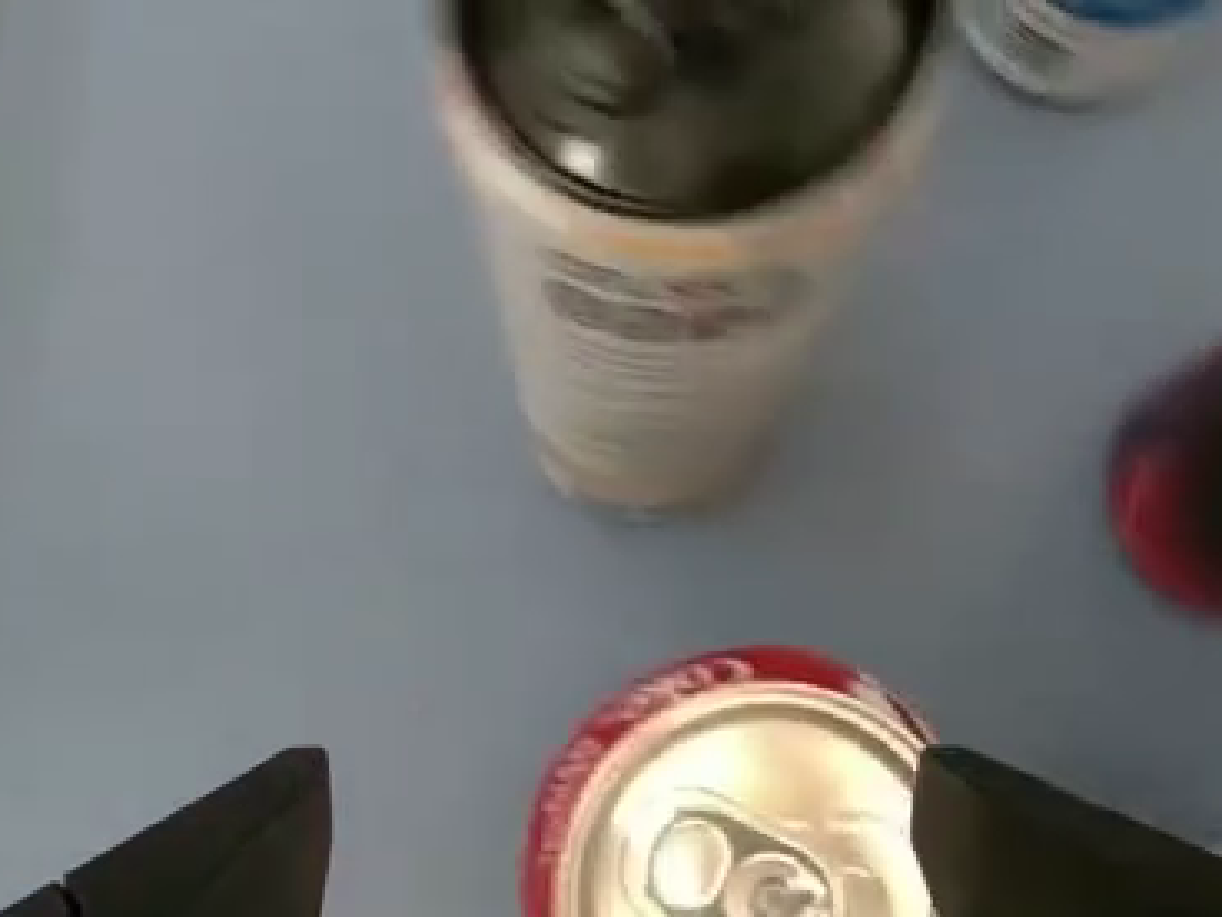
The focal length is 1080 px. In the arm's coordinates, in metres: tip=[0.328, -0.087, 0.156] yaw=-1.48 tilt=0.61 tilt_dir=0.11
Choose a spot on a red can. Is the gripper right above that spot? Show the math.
Red can: pixel (745, 882)
Where the gripper would land: (610, 812)
Gap right in the picture: about 0.015 m
Gap up in the picture: about -0.008 m
Picture right, in the arm's axes = (cos(yaw), sin(yaw)) = (cos(-1.48), sin(-1.48)) = (0.091, -0.996)
Picture up, in the arm's axes = (-sin(yaw), cos(yaw)) = (0.996, 0.091)
Move = gap right * picture right + gap up * picture up = 0.015 * (0.091, -0.996) + (-0.008) * (0.996, 0.091) = (-0.007, -0.016) m
New position = tip + move = (0.328, -0.087) + (-0.007, -0.016) = (0.321, -0.103) m
Length of the move = sqrt((-0.007)^2 + (-0.016)^2) = 0.017 m
Lined up (within 0.02 m)? 0.017 < 0.02, so yes
